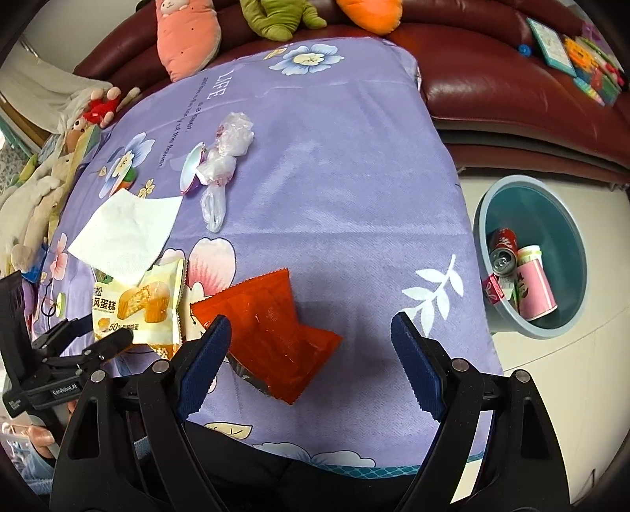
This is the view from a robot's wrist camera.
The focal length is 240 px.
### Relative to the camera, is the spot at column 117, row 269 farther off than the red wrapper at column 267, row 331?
Yes

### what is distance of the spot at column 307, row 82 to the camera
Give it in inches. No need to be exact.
The depth is 12 in.

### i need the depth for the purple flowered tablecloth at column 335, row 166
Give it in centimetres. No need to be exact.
About 23 cm.

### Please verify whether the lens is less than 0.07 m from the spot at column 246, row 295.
No

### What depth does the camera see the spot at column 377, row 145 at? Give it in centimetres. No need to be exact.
Depth: 23 cm.

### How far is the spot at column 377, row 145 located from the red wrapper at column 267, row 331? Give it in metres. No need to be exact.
About 0.21 m, straight-line.

